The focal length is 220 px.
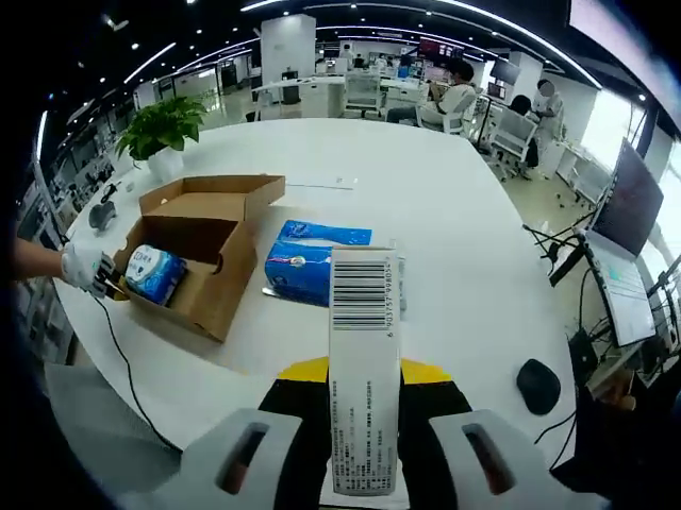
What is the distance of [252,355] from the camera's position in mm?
251

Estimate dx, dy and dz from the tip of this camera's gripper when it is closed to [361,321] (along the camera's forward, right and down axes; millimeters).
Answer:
(-42, -10, -31)

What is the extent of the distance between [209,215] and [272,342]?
0.726ft

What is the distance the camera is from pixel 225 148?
0.688m

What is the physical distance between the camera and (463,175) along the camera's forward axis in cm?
58.3

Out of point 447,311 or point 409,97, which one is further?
point 409,97

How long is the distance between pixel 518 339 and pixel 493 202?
1.250ft

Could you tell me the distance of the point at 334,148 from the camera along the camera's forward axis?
0.643 m

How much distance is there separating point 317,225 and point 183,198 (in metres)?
0.351

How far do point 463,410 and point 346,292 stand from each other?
0.065 metres

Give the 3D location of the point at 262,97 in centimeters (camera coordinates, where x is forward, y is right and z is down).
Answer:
(293.4, -169.0, -290.1)

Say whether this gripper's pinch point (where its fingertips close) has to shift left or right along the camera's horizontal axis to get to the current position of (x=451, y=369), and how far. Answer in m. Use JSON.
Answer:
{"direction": "right", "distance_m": 0.111}

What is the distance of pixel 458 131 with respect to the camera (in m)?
1.831

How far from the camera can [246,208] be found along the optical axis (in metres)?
0.273

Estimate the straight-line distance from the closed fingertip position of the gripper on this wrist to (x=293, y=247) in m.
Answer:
0.202

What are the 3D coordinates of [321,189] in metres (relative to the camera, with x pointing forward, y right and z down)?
(0.485, -0.080, -0.159)

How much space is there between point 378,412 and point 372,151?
0.690m

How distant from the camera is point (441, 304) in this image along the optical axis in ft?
1.025

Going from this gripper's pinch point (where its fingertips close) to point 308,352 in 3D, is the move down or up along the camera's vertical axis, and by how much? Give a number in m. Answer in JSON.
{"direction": "down", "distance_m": 0.060}

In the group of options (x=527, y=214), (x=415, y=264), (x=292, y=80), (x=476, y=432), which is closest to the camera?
(x=476, y=432)

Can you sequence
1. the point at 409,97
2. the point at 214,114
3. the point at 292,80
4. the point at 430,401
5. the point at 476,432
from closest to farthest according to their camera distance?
the point at 476,432 < the point at 430,401 < the point at 409,97 < the point at 292,80 < the point at 214,114

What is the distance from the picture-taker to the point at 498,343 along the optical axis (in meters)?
0.270

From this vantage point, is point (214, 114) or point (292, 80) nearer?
point (292, 80)

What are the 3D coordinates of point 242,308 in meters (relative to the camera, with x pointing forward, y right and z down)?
(0.291, -0.168, 0.071)

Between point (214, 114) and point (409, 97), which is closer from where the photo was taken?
point (409, 97)

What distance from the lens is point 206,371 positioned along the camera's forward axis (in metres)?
0.228
